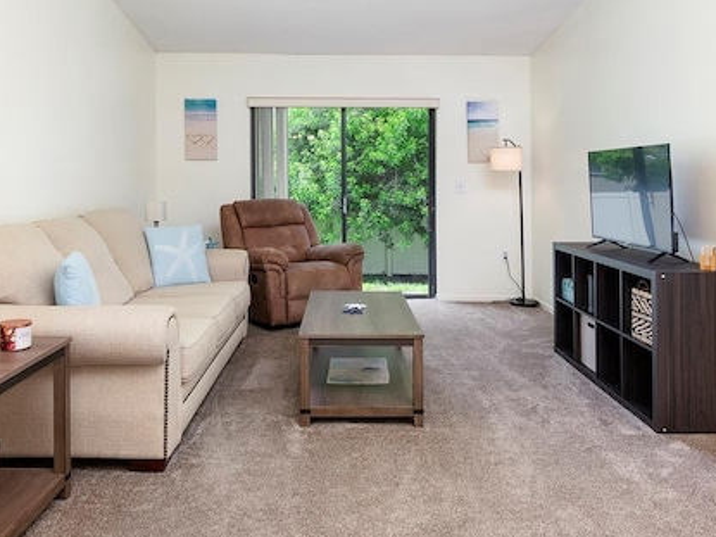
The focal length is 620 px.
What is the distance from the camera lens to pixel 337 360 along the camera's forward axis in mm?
3449

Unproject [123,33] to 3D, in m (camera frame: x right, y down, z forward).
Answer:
(-1.74, -1.74, 4.56)

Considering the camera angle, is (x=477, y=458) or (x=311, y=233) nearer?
(x=477, y=458)

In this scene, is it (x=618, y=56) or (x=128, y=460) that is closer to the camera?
(x=128, y=460)

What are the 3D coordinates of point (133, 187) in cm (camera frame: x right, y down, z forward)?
(-179, -65, 494)

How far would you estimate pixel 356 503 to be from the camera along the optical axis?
6.36 feet

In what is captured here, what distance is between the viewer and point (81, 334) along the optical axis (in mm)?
1983

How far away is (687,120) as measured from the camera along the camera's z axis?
2.93 m

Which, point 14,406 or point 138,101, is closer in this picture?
point 14,406

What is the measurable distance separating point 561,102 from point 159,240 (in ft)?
10.7

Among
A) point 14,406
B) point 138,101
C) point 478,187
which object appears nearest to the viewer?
point 14,406

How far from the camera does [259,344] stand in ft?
13.6

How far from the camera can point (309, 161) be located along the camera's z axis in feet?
20.0

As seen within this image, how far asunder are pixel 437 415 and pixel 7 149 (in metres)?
2.29

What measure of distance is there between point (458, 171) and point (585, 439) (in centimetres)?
381

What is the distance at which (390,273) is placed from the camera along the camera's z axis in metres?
6.32

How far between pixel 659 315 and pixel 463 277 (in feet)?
11.6

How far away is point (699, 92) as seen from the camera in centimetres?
281

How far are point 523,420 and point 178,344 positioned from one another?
1469 mm

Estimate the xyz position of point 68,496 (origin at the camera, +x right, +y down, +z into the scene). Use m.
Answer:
(-0.91, 0.71, 1.96)

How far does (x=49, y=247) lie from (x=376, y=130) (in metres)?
3.97

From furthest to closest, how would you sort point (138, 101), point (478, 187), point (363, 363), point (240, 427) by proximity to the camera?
1. point (478, 187)
2. point (138, 101)
3. point (363, 363)
4. point (240, 427)

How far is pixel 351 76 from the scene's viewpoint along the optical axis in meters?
5.76
